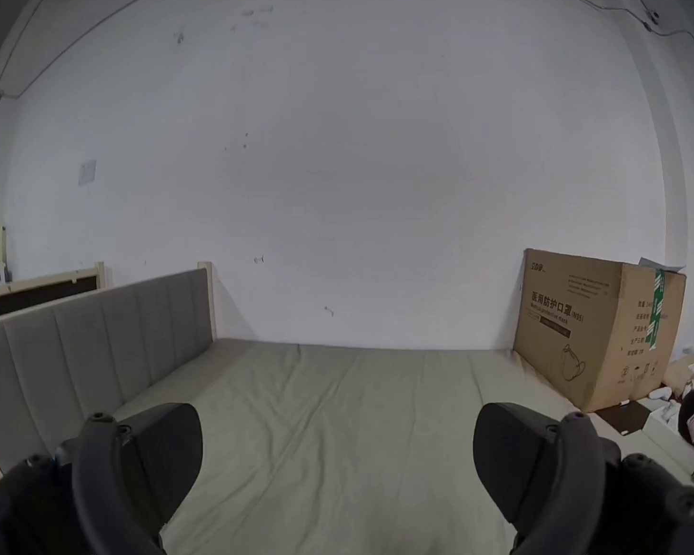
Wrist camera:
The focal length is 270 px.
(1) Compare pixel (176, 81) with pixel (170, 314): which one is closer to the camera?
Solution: pixel (170, 314)
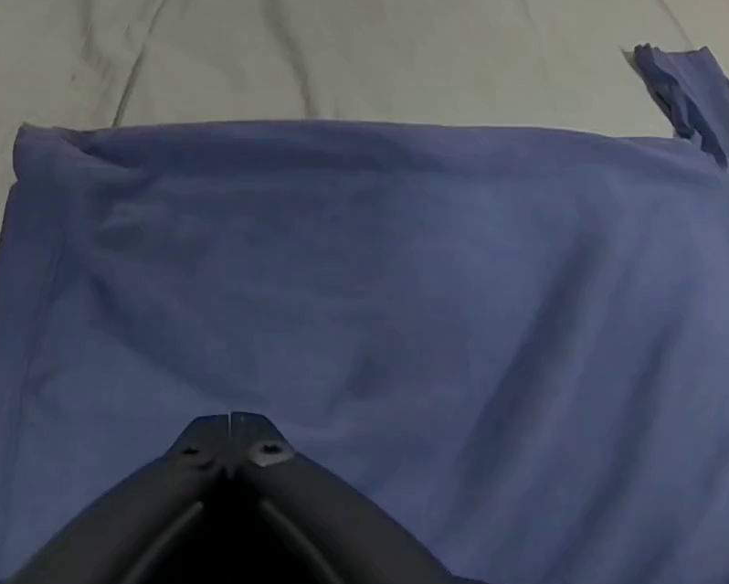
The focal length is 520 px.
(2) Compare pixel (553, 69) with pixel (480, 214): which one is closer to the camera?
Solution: pixel (480, 214)
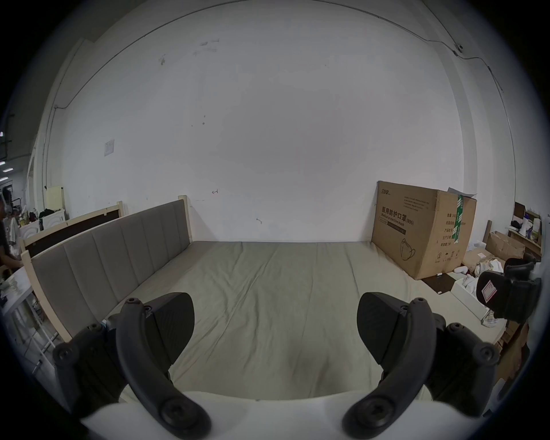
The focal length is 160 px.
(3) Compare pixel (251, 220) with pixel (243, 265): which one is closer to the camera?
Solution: pixel (243, 265)
